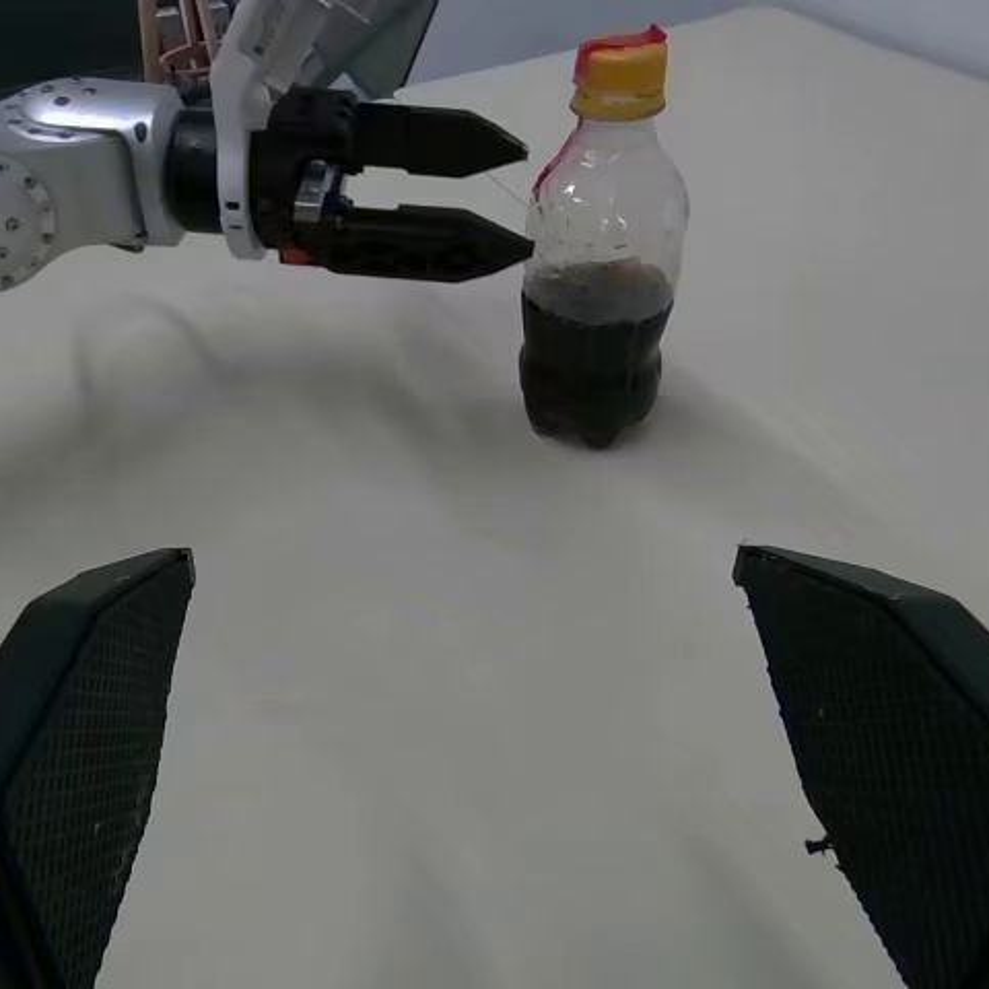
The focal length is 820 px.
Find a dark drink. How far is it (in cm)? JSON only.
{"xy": [592, 314], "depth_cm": 31.3}
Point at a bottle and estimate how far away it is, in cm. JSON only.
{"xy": [606, 225], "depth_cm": 29.8}
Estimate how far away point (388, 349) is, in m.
0.41
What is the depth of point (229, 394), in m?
0.40
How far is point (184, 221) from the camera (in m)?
0.32
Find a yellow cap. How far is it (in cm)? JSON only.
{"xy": [621, 66], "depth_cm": 26.7}
